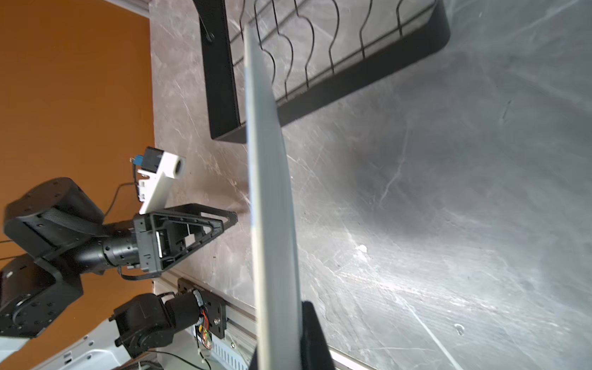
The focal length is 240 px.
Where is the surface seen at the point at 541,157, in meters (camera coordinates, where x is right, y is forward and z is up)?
(0.177, 0.175, 0.019)

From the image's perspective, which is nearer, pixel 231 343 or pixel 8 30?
pixel 231 343

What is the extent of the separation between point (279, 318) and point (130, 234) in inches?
12.23

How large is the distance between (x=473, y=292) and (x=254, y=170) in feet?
0.757

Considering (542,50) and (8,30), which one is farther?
(8,30)

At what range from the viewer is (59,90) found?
574 mm

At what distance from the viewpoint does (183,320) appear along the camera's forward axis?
0.474 m

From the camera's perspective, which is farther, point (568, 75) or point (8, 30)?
point (8, 30)

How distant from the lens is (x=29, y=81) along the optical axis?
21.24 inches

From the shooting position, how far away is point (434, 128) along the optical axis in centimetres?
21.8

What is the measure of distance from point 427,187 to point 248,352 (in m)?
0.393

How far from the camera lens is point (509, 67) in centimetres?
18.2

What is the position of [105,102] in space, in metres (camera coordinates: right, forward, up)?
(-0.518, 0.634, 0.210)

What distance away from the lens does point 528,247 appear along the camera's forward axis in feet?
0.601

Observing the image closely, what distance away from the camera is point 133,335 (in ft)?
1.301

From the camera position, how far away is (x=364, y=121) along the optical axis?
10.27 inches

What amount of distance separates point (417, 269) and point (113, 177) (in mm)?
744

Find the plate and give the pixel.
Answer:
[272,192]
